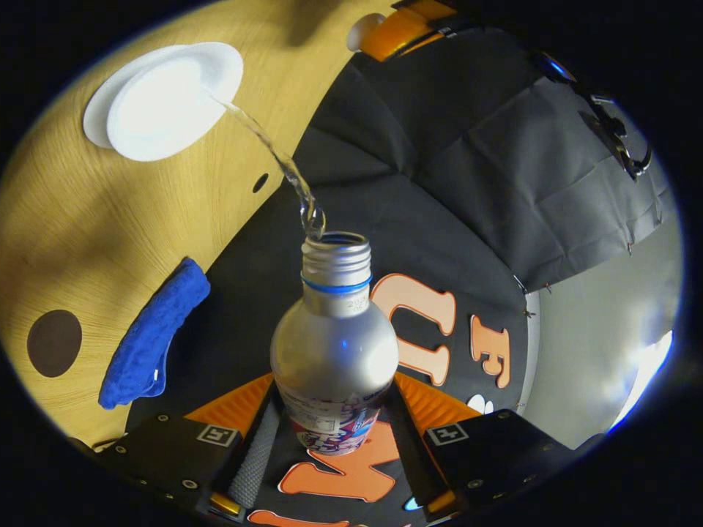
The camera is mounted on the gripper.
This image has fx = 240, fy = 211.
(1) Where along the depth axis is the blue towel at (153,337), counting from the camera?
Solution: 21.6 cm.
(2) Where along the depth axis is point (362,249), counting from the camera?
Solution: 8.0 cm.
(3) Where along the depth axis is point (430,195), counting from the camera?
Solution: 79.3 cm.
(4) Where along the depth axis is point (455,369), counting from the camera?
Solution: 57.3 cm.
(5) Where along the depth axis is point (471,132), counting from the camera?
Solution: 57.5 cm.
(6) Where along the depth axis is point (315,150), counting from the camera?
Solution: 66.7 cm.
